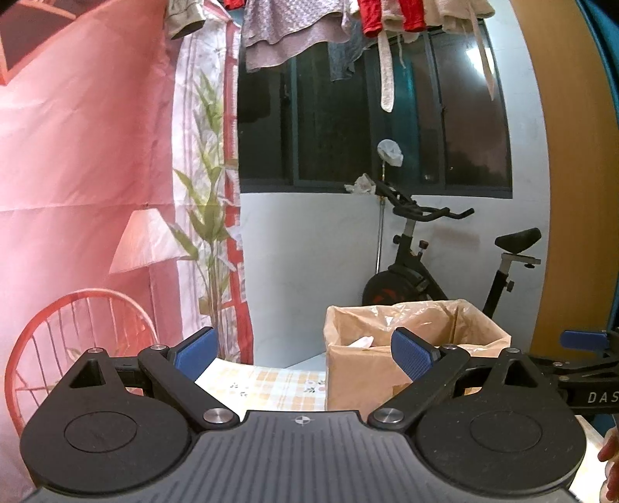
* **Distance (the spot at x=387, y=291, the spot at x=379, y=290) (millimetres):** 63
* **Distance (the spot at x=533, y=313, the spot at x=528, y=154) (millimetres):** 815
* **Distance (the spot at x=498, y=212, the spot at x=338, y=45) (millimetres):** 1178
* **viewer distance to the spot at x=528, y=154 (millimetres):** 1063
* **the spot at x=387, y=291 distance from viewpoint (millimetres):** 1634
